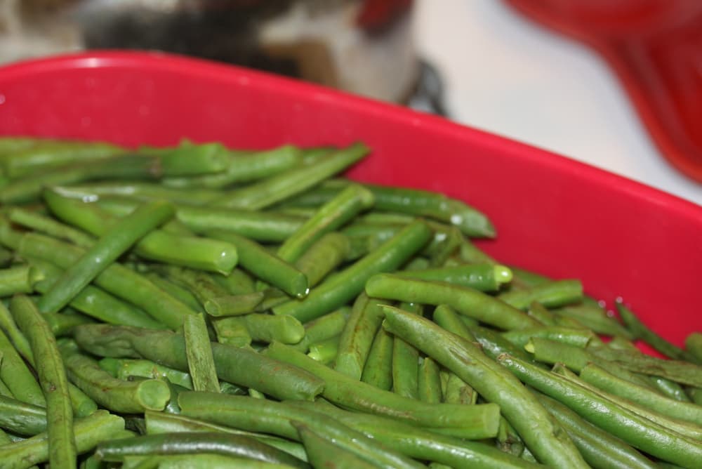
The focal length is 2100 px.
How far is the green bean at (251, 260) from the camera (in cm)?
65.9
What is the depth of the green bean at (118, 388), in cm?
62.4
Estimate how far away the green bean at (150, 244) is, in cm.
67.1
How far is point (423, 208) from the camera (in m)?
0.713
